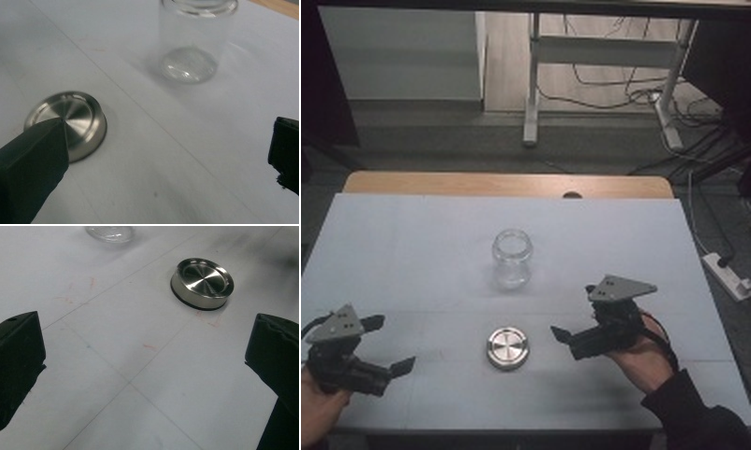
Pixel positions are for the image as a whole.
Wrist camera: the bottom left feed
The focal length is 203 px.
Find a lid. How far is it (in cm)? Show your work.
Location: (202, 283)
Edge pixels: (176, 270), (227, 298)
Size in pixels = √((227 - 176)² + (298 - 270)²) = 58 px
Physical size ≈ 6.6 cm
Distance = focal length × physical size / size in pixels = 203 × 6.6 / 58 = 23.1 cm
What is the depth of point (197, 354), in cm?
19.8
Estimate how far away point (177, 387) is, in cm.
17.5
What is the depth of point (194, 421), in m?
0.161
